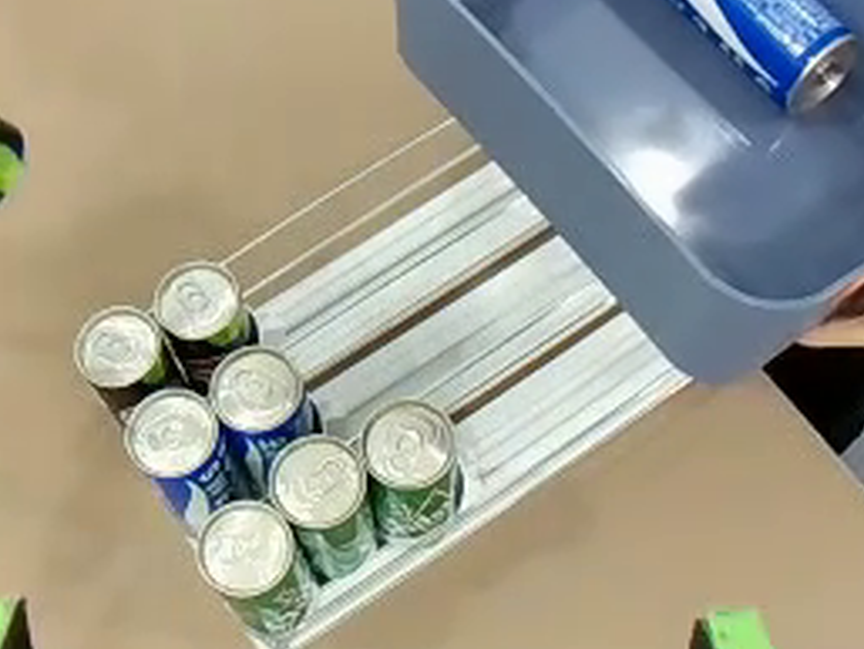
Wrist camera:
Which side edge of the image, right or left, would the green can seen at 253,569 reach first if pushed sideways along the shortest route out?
left
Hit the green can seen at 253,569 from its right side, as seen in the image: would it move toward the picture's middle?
no
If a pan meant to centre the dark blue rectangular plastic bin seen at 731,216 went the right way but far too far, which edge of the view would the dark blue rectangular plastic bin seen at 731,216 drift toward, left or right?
left
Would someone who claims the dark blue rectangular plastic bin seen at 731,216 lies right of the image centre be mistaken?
no
